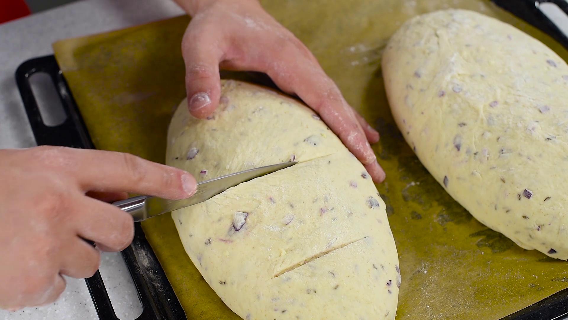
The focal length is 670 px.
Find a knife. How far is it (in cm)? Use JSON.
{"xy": [203, 192], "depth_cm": 50.8}
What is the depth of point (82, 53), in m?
0.686
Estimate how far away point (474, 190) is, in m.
0.570
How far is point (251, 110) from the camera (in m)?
0.574
